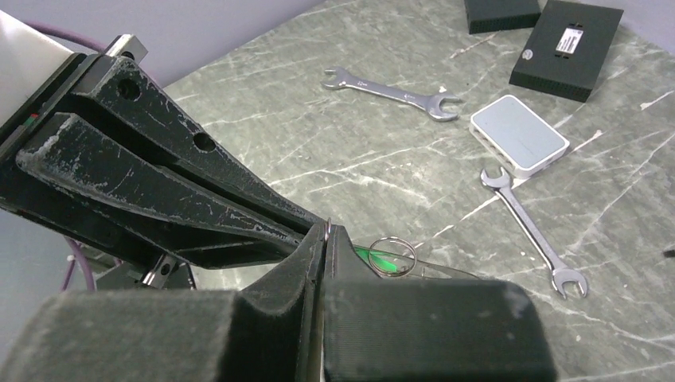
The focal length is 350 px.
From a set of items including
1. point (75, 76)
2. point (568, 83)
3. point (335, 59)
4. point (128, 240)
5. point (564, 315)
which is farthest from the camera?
point (335, 59)

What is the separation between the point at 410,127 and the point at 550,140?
17.5 centimetres

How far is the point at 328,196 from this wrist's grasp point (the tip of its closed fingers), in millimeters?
317

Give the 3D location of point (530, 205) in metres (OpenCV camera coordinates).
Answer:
(0.221, 0.019, 0.406)

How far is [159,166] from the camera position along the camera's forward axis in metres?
0.133

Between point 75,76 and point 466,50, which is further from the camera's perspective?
point 466,50

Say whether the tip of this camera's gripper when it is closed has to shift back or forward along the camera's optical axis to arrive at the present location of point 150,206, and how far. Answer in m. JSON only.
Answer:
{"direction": "back", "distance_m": 0.021}

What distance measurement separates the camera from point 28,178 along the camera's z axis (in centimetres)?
11.2

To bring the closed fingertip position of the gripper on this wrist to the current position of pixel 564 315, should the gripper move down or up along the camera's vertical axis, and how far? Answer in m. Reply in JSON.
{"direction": "down", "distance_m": 0.110}

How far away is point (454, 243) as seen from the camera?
1.325 feet

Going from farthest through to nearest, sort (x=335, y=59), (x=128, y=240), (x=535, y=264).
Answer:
(x=335, y=59) → (x=535, y=264) → (x=128, y=240)

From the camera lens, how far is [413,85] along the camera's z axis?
20.67 inches

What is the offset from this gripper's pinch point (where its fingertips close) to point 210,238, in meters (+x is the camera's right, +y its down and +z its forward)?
(-0.058, 0.005, 0.014)

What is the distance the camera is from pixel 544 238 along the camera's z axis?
38.5cm

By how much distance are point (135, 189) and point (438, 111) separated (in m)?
0.432

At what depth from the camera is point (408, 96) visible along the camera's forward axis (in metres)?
0.512

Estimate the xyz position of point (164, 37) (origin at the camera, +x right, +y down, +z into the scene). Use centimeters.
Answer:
(-31.5, -26.6, 60.1)

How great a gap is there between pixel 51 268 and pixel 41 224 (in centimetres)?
50.1

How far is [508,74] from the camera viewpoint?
50.1cm

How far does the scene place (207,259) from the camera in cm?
17.7

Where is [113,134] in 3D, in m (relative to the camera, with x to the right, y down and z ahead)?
(-0.086, -0.021, 0.127)

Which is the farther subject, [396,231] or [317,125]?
[317,125]

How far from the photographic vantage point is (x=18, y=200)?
111mm

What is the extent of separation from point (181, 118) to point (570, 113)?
48.5 cm

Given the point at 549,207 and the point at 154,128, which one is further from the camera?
the point at 549,207

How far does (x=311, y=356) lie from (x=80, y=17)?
67.2cm

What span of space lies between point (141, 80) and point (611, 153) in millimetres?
493
